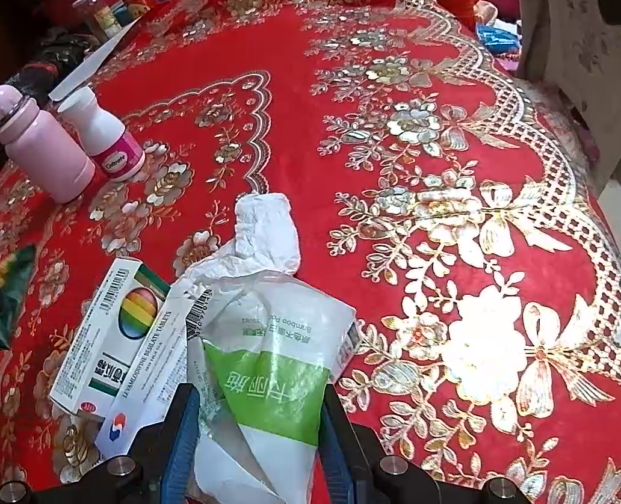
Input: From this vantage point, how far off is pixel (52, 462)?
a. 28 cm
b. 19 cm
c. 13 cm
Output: b.
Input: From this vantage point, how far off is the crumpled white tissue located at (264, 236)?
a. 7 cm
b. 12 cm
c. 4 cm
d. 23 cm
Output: d.
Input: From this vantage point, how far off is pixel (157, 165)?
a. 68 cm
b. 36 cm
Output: b.
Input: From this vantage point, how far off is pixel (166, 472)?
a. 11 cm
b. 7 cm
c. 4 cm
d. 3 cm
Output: b.
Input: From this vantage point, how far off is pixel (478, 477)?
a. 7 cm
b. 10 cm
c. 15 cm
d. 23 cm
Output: c.
